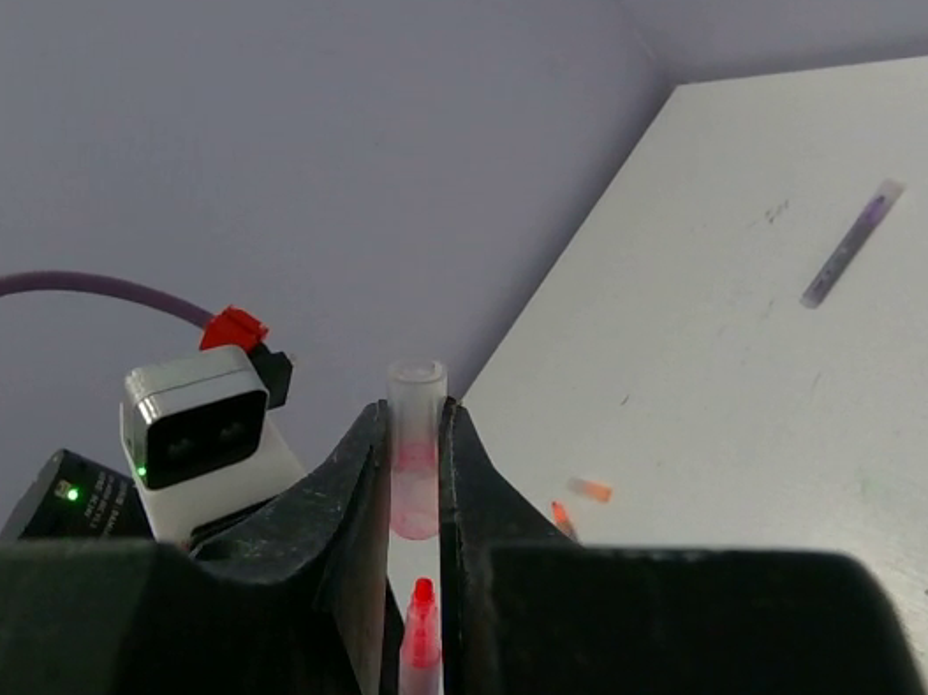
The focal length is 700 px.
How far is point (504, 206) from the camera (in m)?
0.811
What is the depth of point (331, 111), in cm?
70.1
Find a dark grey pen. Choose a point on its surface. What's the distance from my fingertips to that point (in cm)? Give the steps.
Where the fingertips would meet: pixel (417, 421), depth ≈ 14.9 cm
Dark grey pen: pixel (888, 194), depth ≈ 54.4 cm
Ahead = object depth - fingertip depth = 54.4 - 14.9 = 39.5 cm
Right of the fingertips ≈ 35.9 cm
Down from the fingertips ≈ -13.1 cm
Total distance = √(ahead² + right² + down²) = √(39.5² + 35.9² + (-13.1)²) = 55.0 cm
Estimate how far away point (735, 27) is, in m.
0.735
